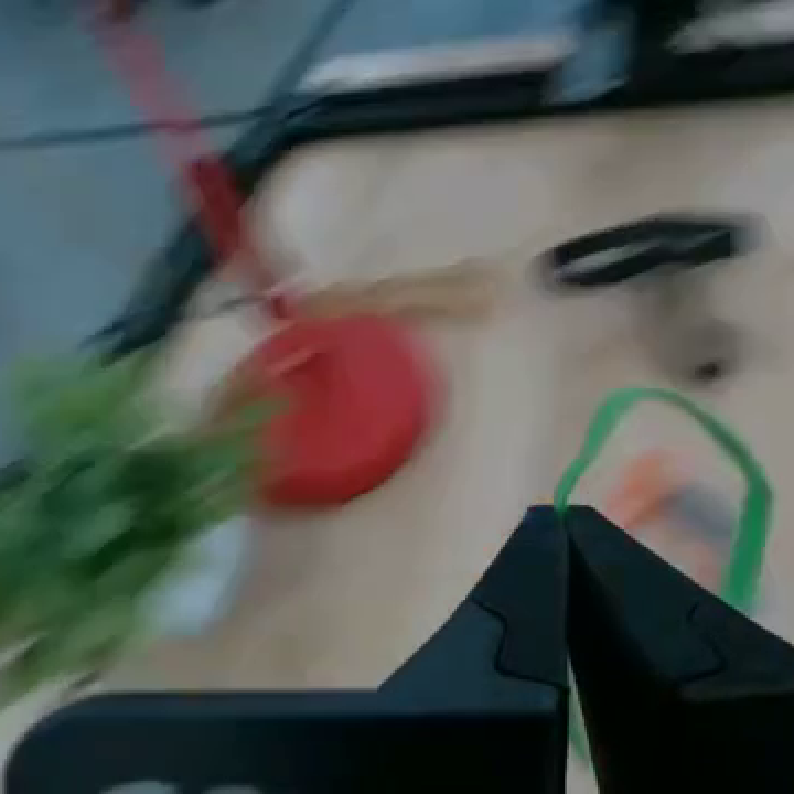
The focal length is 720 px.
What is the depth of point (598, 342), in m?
0.468
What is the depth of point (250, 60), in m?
3.154
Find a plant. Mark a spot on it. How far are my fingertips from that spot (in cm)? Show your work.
Where the fingertips would meet: pixel (554, 529), depth ≈ 11.0 cm
Plant: pixel (78, 530), depth ≈ 28.0 cm
Ahead = object depth - fingertip depth = 28.0 - 11.0 = 17.0 cm
Right of the fingertips ≈ -17.2 cm
Down from the fingertips ≈ 3.1 cm
Straight-line distance = √(ahead² + right² + down²) = √(17.0² + (-17.2)² + 3.1²) = 24.4 cm
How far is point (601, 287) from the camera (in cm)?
49.9
